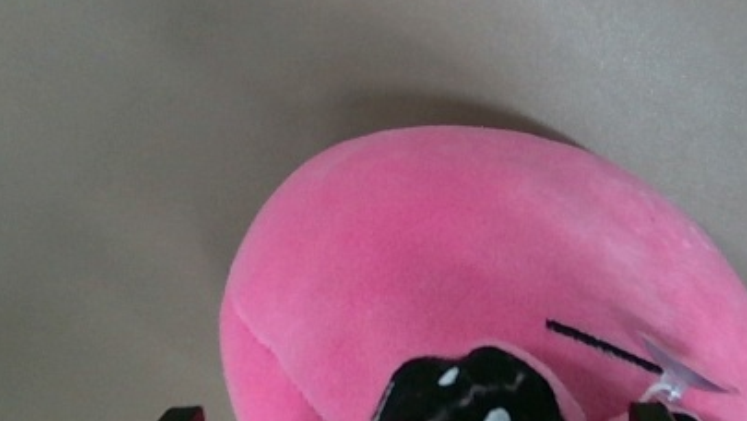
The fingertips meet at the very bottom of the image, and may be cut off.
Question: Does the ray from the fingers go within 9.4 mm of the toy seen at 454,303? Yes or no?
Answer: No.

Question: How far to go forward till I'm level with the toy seen at 454,303? Report lengths in millimeters.
Answer: 18 mm ahead.

